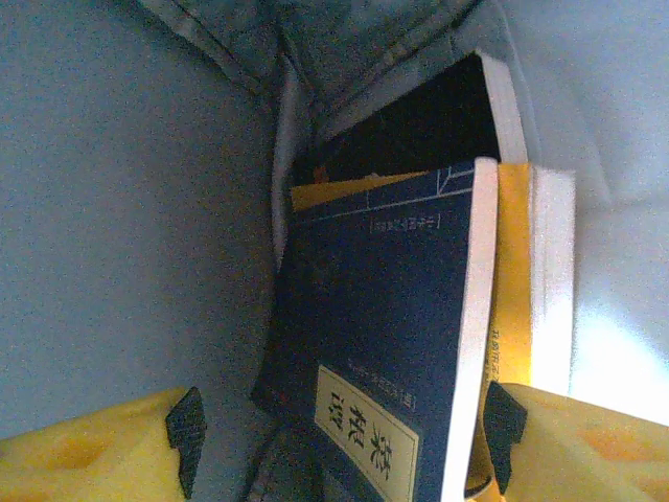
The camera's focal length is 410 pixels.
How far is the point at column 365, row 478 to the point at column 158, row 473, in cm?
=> About 10.2 cm, straight-line.
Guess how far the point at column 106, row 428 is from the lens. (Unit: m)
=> The camera is 0.071 m from the point at column 106, row 428.
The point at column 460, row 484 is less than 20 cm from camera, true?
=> Yep
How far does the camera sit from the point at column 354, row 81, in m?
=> Approximately 0.216 m.
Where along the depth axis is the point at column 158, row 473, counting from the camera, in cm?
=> It's roughly 7.2 cm from the lens.
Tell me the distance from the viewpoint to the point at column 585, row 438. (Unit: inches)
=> Somewhere near 2.7 in.
